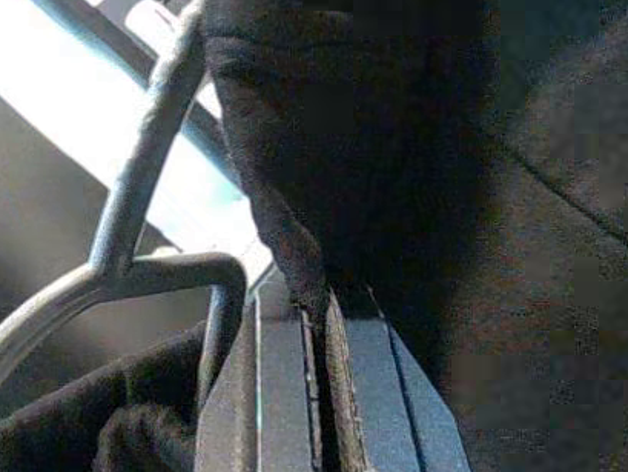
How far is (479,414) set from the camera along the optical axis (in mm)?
100

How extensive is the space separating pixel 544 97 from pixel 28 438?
112 mm

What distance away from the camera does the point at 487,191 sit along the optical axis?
0.10 metres

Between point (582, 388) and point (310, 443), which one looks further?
point (582, 388)

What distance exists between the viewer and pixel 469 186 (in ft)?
0.34

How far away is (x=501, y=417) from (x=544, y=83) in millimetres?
53

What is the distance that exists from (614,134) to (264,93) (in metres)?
0.05

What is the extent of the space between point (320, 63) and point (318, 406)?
4.7 centimetres

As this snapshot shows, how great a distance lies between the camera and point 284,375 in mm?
76

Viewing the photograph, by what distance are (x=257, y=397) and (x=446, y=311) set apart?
4.1 centimetres

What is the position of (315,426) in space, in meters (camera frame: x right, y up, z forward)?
(0.000, -0.021, 0.071)

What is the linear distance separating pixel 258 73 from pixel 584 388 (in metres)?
0.07

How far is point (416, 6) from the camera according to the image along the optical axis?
3.77 inches

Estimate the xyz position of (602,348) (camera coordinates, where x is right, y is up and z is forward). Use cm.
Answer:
(4.2, -1.6, 9.7)

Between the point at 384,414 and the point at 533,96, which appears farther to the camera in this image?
the point at 533,96

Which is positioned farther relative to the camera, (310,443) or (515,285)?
(515,285)

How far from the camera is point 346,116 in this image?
9.3 centimetres

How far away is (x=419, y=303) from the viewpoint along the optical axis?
10.5 cm

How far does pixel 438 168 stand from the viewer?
0.355ft

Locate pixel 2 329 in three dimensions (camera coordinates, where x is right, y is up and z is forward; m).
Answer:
(-0.057, -0.017, 0.109)

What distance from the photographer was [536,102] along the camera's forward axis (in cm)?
10.7
